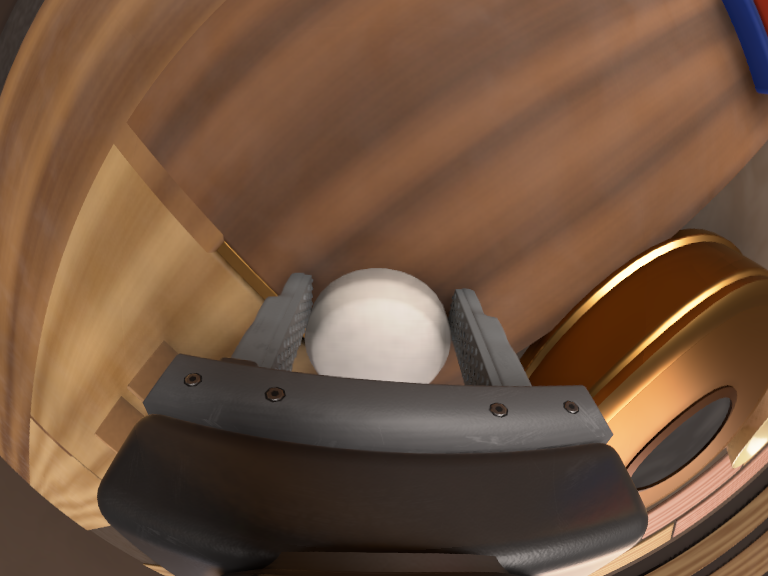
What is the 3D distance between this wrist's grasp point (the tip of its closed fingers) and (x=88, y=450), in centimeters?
41.2

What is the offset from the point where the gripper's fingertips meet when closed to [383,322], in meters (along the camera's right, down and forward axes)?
(0.001, 0.011, -0.026)

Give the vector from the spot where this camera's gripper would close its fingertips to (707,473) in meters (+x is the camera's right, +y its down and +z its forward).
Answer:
(0.560, 0.317, 0.152)

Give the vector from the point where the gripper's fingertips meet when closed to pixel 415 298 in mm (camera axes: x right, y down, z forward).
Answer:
(14, 1, -24)

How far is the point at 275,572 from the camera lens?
33mm

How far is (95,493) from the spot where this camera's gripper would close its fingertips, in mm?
603

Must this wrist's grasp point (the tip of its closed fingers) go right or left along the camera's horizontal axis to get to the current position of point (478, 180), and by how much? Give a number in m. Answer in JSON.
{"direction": "right", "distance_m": 0.041}

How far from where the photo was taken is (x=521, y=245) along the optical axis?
14.5 centimetres

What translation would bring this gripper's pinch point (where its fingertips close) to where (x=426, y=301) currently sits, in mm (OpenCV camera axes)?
(19, 2, -22)

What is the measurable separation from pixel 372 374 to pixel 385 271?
0.048m

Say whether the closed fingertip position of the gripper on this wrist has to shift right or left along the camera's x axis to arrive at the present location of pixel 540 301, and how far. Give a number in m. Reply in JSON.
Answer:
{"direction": "right", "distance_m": 0.081}

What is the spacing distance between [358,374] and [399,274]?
0.050 metres

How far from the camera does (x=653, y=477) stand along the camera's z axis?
164 mm

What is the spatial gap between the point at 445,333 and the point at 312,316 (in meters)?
0.060

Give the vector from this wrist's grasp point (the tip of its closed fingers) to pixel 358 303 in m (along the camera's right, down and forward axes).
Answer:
(-0.009, 0.003, -0.028)

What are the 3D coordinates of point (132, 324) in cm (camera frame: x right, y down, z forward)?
(-15.7, 2.3, 16.7)

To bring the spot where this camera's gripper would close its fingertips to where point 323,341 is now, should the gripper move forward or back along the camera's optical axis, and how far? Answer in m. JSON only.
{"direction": "back", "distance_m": 0.021}

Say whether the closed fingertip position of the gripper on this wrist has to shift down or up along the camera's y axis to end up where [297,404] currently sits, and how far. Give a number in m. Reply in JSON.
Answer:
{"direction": "down", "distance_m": 0.021}

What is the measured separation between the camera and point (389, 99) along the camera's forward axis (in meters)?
0.118

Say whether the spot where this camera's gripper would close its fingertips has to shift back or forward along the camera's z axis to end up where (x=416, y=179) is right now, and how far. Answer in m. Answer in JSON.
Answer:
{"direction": "back", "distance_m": 0.031}
